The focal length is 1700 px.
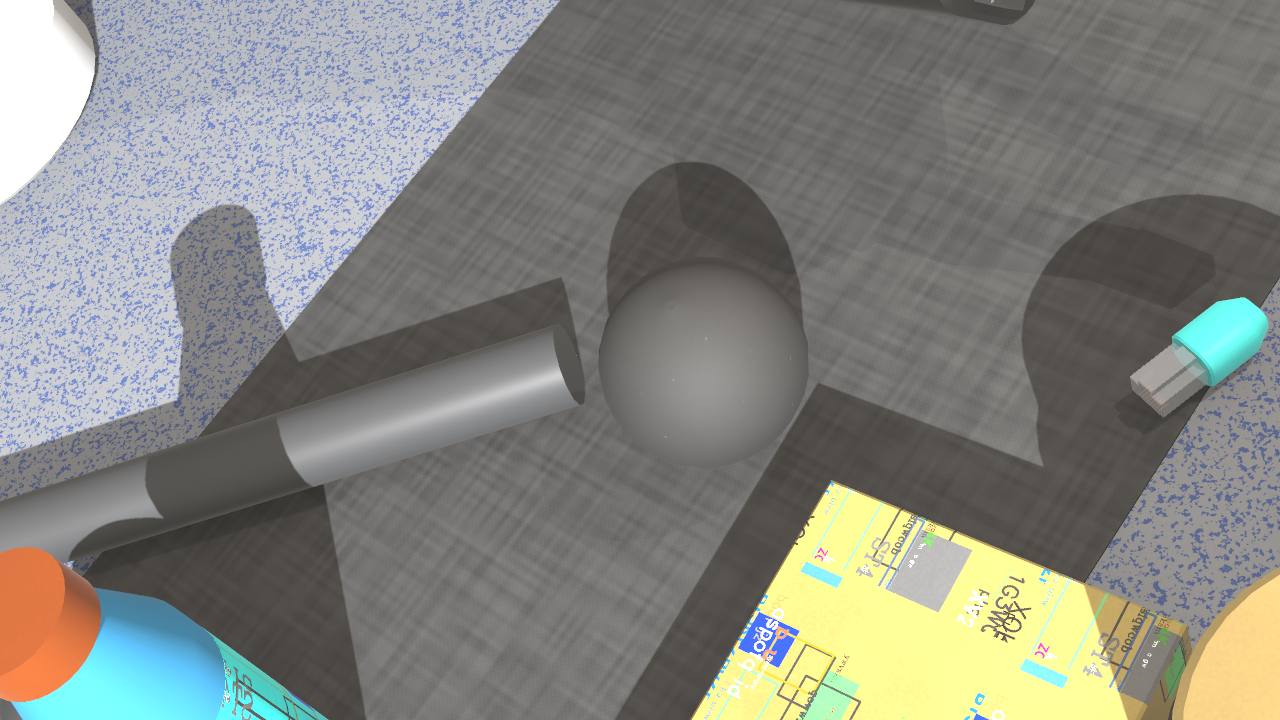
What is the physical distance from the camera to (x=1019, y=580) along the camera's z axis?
388 mm

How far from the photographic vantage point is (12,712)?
445 mm

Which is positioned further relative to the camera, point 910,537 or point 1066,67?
point 1066,67

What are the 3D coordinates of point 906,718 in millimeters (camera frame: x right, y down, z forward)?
(60, 80, 380)

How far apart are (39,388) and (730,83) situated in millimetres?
257

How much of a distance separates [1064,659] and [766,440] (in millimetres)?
105

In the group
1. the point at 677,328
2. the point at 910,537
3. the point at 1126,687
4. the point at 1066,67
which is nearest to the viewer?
the point at 1126,687

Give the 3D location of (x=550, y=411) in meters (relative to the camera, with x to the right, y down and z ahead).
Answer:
(-0.026, 0.015, 0.491)

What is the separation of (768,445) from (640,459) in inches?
1.74

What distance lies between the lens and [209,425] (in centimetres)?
54.6

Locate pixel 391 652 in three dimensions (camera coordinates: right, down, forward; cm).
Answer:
(-7.0, 8.2, 47.8)

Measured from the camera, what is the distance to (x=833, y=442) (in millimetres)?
466

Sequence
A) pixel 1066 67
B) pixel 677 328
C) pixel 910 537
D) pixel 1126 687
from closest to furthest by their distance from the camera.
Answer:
pixel 1126 687 → pixel 910 537 → pixel 677 328 → pixel 1066 67

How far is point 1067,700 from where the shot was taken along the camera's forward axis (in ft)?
1.213

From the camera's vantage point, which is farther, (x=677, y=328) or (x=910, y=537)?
(x=677, y=328)

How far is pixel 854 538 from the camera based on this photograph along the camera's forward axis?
1.337 ft

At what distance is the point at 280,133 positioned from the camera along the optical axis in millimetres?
610

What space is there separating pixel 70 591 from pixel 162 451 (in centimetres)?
16.2

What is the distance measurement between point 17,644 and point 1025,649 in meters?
0.216

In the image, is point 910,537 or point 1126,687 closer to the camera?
point 1126,687

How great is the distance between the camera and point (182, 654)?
15.03 inches

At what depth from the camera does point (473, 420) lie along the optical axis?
1.607 ft
